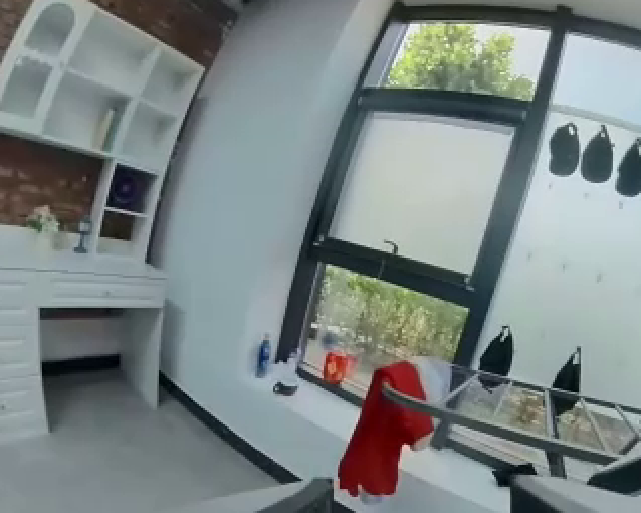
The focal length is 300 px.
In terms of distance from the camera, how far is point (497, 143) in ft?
3.957

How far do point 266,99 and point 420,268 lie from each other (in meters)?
1.232

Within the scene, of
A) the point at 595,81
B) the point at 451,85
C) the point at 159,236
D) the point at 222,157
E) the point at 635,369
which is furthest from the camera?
the point at 159,236

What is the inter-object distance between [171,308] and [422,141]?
168.9 cm

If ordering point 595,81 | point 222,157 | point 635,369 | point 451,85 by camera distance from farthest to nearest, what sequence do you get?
point 222,157
point 451,85
point 595,81
point 635,369

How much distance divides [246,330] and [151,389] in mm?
745

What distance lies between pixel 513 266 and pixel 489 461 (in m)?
0.840

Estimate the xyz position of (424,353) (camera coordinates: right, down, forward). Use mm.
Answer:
(447, 421, 1243)

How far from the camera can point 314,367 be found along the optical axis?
158.3 cm

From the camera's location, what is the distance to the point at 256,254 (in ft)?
4.881

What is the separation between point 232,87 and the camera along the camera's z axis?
1.970 meters

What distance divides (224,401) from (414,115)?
1719mm

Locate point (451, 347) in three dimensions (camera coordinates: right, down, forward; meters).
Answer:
(0.543, 0.377, 1.173)

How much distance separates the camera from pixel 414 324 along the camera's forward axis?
130.0 cm

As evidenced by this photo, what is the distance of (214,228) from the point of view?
1744mm

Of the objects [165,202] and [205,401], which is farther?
[165,202]

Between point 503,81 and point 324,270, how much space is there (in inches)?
51.47

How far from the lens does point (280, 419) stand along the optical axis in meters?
1.247

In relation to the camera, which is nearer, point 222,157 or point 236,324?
point 236,324

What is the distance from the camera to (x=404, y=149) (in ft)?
4.883

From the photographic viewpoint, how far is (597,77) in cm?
99.2

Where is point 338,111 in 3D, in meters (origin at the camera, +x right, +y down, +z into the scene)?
(0.063, -0.766, 1.645)
